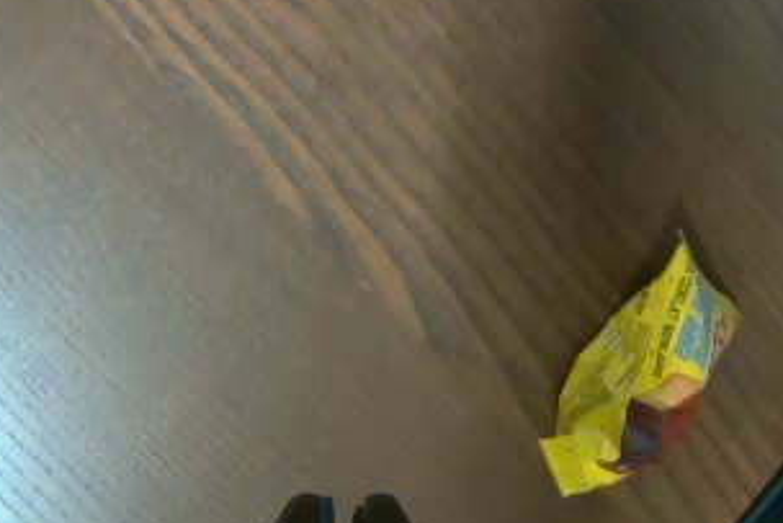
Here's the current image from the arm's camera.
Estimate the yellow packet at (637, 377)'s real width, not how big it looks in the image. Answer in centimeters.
4.4 centimeters

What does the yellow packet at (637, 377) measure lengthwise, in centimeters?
9.2 centimeters

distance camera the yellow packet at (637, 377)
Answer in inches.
11.9 inches

